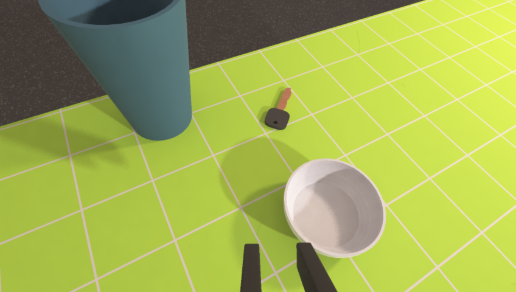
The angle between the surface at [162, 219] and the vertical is 90°.
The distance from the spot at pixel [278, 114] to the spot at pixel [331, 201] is 9.1 centimeters.
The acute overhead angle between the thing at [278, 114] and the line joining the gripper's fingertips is 69°.
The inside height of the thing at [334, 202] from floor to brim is 2.1 centimeters.
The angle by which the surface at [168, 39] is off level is 84°.
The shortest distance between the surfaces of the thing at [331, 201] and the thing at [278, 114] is 5.0 centimeters.
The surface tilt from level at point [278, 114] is 0°.
